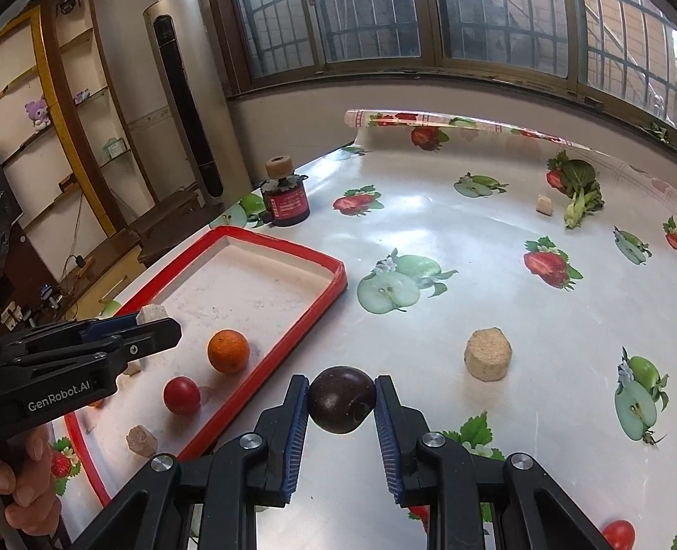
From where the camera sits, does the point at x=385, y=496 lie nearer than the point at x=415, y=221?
yes

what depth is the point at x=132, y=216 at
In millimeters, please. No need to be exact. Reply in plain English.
Estimated at 1733 millimetres.

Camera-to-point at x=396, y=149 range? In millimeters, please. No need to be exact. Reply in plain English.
Approximately 552 millimetres.

